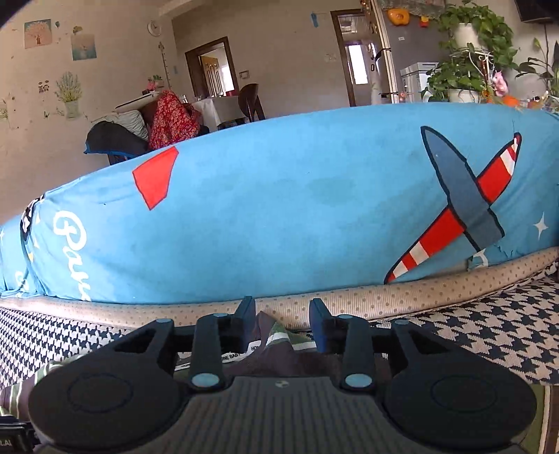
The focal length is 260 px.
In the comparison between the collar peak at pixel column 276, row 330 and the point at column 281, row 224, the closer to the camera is the collar peak at pixel column 276, row 330.
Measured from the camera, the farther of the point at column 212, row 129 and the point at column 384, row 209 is the point at column 212, row 129.
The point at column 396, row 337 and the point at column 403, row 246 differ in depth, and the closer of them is the point at column 396, row 337.
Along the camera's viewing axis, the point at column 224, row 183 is 23 cm out.
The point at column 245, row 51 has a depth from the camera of 328 cm.
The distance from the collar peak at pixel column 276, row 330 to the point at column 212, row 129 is 197 cm.
